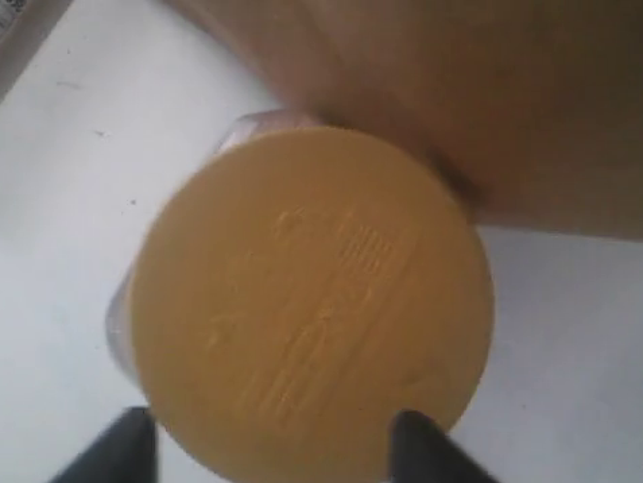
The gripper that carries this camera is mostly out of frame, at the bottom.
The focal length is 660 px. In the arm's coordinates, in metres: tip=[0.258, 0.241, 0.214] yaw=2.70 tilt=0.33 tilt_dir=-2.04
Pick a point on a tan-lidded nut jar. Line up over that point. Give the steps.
Tan-lidded nut jar: at (314, 304)
Going straight down, the gripper lands at: (264, 433)
Offset right in the image: about 0.012 m
Offset up in the image: about 0.029 m
Image right, in the arm's axes = (cos(yaw), sin(yaw)) = (cos(2.70), sin(2.70)) = (-0.904, 0.427)
Image up, in the arm's axes = (-sin(yaw), cos(yaw)) = (-0.427, -0.904)
Move = offset right * image right + offset up * image up = 0.012 * (-0.904, 0.427) + 0.029 * (-0.427, -0.904) = (-0.023, -0.021) m
New position = tip + move = (0.258, 0.241) + (-0.023, -0.021) = (0.235, 0.220) m
Length of the move = sqrt((-0.023)^2 + (-0.021)^2) = 0.031 m
Already lined up (within 0.02 m)? 0.031 >= 0.02, so no
